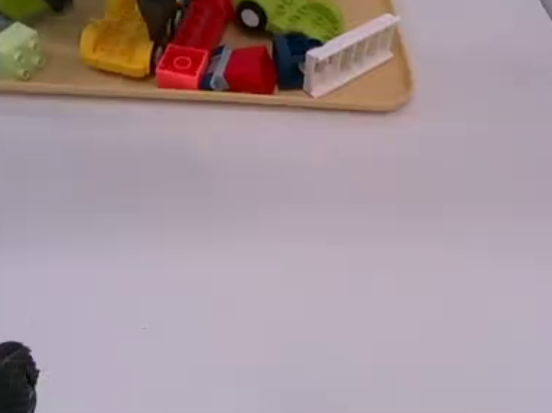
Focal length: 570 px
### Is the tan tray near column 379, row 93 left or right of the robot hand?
right

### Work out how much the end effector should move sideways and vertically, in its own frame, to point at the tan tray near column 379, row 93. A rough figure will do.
0.06 metres to the right, then 0.08 metres down

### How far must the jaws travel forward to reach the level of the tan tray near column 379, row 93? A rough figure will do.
0.39 metres

